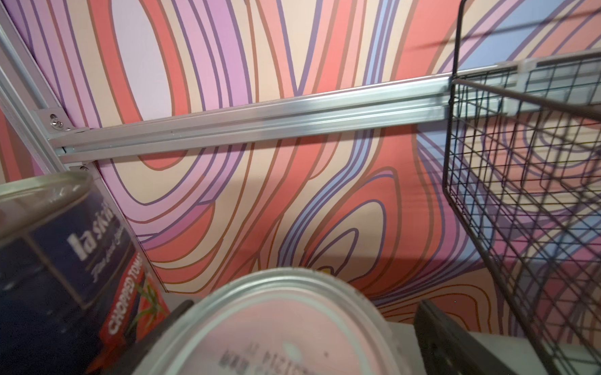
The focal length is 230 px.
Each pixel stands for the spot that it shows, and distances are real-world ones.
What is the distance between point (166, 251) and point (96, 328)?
33.6cm

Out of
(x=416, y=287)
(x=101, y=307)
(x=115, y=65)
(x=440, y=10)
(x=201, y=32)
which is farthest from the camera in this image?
(x=416, y=287)

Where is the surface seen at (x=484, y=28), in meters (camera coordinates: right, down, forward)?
(0.150, -0.122, 0.180)

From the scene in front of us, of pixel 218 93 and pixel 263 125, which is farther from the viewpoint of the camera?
pixel 218 93

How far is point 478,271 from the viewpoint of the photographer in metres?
0.272

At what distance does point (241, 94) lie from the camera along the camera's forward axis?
245 mm

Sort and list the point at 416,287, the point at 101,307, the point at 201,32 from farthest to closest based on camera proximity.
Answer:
the point at 416,287 → the point at 201,32 → the point at 101,307

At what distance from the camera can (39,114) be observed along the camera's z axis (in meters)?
0.271

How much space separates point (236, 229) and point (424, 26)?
303 millimetres

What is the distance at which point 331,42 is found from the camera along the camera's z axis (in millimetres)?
207

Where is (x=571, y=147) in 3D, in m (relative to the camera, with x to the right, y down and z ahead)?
(0.246, -0.034, 0.198)

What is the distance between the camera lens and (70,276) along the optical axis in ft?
0.242

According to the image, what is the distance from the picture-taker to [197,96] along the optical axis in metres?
0.256

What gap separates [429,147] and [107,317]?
0.259 m

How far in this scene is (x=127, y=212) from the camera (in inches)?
13.97

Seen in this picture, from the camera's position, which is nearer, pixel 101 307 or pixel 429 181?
pixel 101 307

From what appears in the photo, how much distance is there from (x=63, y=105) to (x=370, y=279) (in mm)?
451

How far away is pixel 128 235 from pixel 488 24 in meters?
0.284

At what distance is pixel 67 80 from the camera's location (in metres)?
0.278

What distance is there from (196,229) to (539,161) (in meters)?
0.411

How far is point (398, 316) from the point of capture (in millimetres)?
330

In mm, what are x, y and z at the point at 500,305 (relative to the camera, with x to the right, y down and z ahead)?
(256, 141, 284)

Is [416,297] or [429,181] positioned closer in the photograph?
[429,181]
